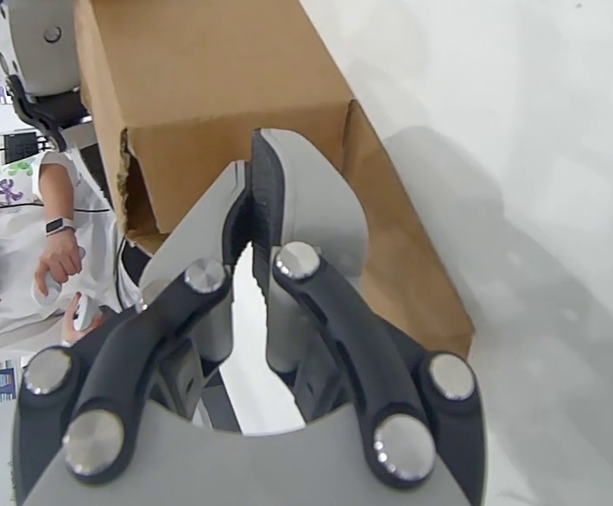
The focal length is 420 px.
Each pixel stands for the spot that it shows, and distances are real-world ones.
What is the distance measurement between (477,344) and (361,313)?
6.8 cm

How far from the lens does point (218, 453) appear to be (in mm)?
64

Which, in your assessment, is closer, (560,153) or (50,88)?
(560,153)

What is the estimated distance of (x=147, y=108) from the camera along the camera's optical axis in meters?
0.11

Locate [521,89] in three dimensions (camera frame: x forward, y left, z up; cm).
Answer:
(9.2, -5.0, 3.7)

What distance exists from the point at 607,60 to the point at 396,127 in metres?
0.06

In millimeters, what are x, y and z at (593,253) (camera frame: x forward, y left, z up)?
(93, -61, 0)

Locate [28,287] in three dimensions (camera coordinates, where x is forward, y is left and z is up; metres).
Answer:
(0.861, 0.603, -0.082)

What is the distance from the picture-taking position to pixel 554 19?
8.0 centimetres

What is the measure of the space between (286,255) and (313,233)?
0.041ft

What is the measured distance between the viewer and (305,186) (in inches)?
3.83

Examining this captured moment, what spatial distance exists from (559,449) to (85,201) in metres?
0.98

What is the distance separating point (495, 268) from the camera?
117 mm

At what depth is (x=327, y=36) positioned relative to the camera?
0.469 ft

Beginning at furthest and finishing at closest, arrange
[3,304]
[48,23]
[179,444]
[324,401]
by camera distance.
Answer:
1. [3,304]
2. [48,23]
3. [324,401]
4. [179,444]

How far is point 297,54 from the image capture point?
139mm

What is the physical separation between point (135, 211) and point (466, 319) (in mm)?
112

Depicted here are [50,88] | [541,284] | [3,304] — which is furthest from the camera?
[3,304]

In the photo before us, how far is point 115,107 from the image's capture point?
11.2 centimetres

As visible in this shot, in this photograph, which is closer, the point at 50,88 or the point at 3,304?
the point at 50,88

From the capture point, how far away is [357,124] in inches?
5.58

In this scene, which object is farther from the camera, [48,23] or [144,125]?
[48,23]

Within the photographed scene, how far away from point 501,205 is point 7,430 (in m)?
0.56
